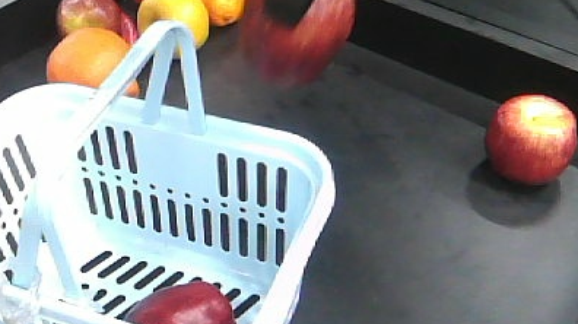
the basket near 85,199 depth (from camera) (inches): 25.5
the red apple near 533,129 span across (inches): 2.9
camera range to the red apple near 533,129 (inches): 25.0
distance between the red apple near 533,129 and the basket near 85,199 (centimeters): 40.2
